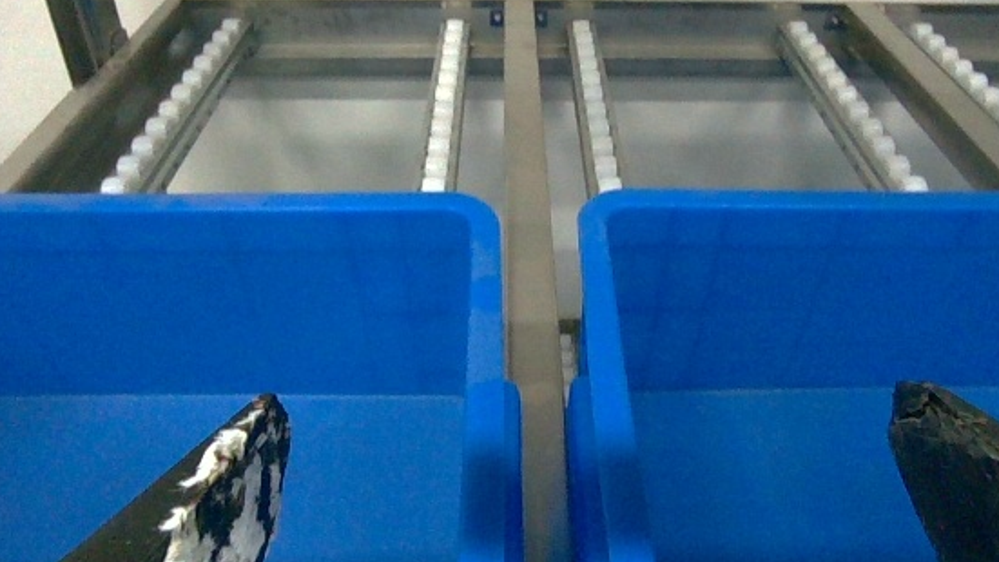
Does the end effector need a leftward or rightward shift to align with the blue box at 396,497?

left

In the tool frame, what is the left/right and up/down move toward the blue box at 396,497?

left by 8.6 centimeters, then down by 27.0 centimeters

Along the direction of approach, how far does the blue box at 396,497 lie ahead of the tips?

21.9 centimeters

